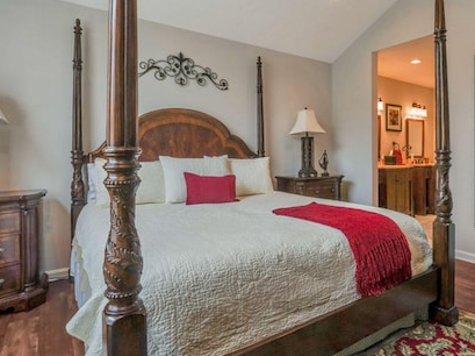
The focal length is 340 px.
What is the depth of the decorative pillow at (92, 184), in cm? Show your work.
Edges: (92, 162), (93, 200)
True span ≈ 32.0 cm
Span in pixels = √((93 − 92)² + (200 − 162)²) = 38 px
Depth = focal length × true span / span in pixels = 340 × 32.0 / 38 = 286.3 cm
